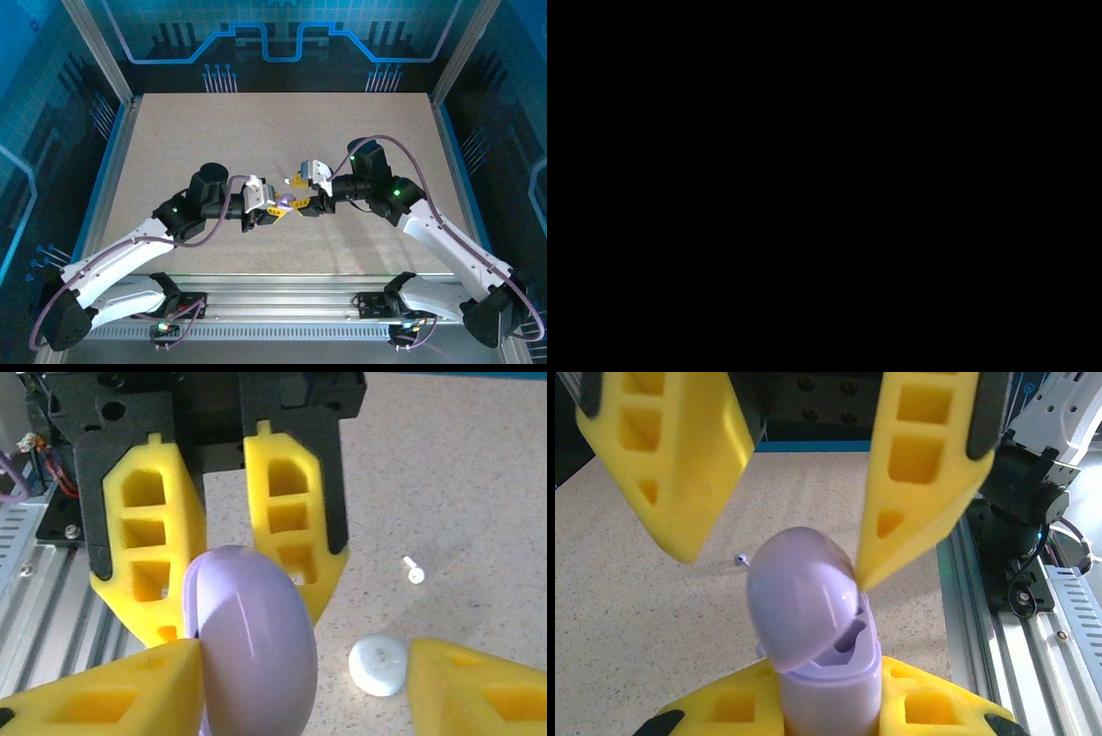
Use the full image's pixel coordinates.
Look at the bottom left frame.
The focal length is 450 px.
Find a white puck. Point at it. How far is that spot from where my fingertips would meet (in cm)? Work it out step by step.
Where the fingertips would meet: pixel (307, 661), depth ≈ 9.3 cm
White puck: pixel (378, 664), depth ≈ 35.3 cm
Ahead = object depth − fingertip depth = 35.3 − 9.3 = 26.0 cm
Right of the fingertips ≈ 6.0 cm
Down from the fingertips ≈ 10.0 cm
Distance = √(ahead² + right² + down²) = √(26.0² + 6.0² + 10.0²) = 28.5 cm
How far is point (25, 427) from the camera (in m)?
0.541
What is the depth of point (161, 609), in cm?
11.2
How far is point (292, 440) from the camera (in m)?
0.119
